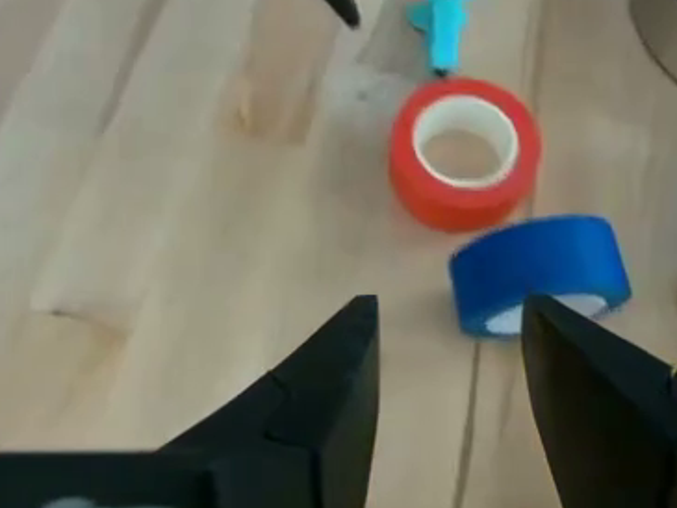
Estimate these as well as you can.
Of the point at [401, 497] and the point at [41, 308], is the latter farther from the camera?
yes

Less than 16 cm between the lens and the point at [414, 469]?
no

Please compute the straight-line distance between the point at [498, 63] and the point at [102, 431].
23.0 cm

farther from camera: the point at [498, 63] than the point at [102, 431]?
yes

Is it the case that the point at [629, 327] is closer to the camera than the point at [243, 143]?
yes

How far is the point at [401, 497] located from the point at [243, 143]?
16.0 cm

